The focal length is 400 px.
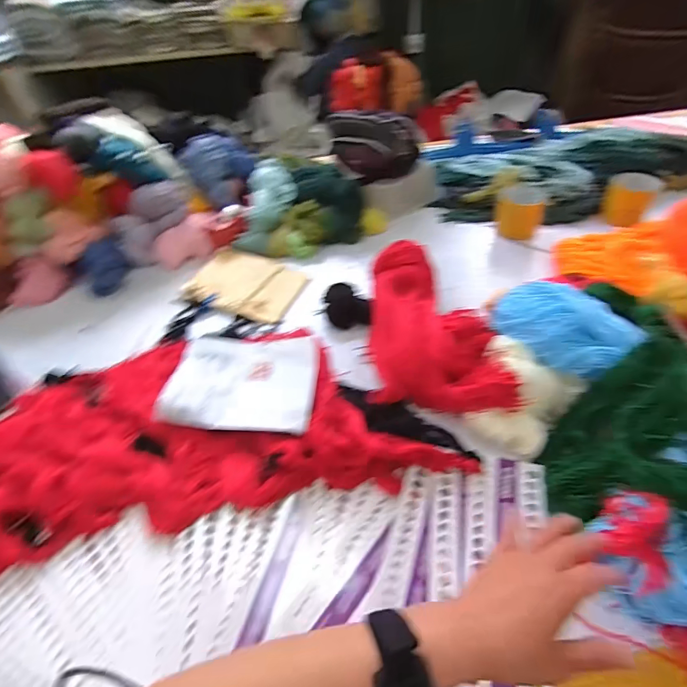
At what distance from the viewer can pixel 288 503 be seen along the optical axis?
19.18 inches

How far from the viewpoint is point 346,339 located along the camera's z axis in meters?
0.684

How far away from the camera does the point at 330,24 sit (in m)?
2.171

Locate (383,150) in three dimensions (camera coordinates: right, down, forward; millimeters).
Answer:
(86, -410, 850)

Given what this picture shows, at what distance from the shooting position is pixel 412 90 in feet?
7.651

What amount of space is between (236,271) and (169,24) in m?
1.980

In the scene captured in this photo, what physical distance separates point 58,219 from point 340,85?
1.836 metres

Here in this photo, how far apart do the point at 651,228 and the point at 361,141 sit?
0.568 metres

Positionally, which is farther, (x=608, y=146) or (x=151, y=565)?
(x=608, y=146)

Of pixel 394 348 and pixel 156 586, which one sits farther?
pixel 394 348

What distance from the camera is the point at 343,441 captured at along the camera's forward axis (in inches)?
19.72

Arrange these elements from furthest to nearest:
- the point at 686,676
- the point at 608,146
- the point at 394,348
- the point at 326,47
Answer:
the point at 326,47 → the point at 608,146 → the point at 394,348 → the point at 686,676

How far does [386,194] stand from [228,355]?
55.7 cm

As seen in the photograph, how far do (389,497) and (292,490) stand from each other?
11.8 cm

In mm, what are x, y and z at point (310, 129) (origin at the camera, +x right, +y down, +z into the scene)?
(-167, -1076, 2012)

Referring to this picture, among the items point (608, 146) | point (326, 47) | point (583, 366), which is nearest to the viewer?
point (583, 366)

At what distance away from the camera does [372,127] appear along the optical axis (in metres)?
0.847

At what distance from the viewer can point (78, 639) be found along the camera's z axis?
0.412 m

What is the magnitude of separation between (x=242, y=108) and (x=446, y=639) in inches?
104.44

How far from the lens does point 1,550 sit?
0.456 metres

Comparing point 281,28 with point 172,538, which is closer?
point 172,538

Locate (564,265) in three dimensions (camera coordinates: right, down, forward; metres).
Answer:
(0.396, -0.139, 0.719)

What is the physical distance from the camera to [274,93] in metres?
2.192
